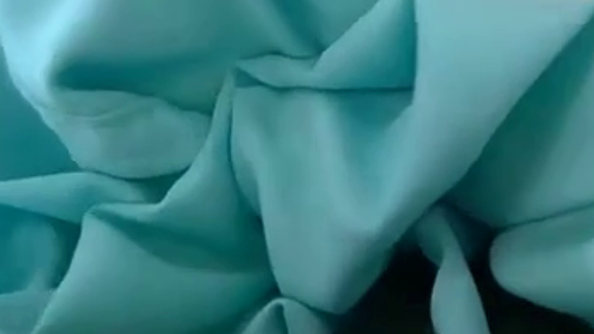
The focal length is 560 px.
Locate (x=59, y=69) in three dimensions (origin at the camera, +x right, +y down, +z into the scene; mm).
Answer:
(-43, -18, 111)

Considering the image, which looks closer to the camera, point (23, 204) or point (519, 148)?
point (519, 148)

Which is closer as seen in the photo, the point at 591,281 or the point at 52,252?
the point at 591,281

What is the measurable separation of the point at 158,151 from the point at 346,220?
0.155ft

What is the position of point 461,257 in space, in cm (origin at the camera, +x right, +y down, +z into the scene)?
(2.6, 1.5, 8.6)

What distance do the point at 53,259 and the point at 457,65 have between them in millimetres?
93

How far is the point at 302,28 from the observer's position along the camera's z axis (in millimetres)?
111

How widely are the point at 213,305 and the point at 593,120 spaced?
0.078m

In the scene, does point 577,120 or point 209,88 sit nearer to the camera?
point 577,120

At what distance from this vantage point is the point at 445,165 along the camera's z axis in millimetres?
86

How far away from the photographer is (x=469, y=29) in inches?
3.44

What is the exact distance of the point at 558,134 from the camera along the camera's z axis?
0.279ft

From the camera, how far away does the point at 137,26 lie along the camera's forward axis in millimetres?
110

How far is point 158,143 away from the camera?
11.8cm

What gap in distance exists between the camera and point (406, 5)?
0.097 metres

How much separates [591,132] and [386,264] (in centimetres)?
4.0

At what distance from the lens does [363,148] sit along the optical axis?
9.6cm

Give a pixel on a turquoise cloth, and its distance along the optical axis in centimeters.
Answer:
(243, 117), 10.9 centimeters
